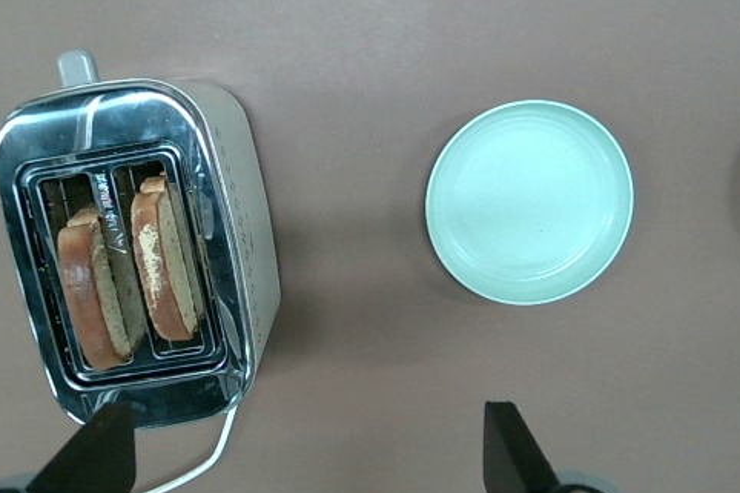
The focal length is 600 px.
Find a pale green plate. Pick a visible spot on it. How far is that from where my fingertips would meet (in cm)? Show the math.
Where the fingertips would meet: pixel (311, 414), depth ≈ 16.4 cm
Pale green plate: pixel (528, 201), depth ≈ 58.3 cm
Forward = object depth − fingertip depth = 58.3 − 16.4 = 41.9 cm
Right of the fingertips ≈ 18.7 cm
Down from the fingertips ≈ -5.0 cm
Straight-line distance = √(forward² + right² + down²) = √(41.9² + 18.7² + (-5.0)²) = 46.2 cm
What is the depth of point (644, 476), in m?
0.636
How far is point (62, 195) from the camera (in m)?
0.414
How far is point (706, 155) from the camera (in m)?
0.579
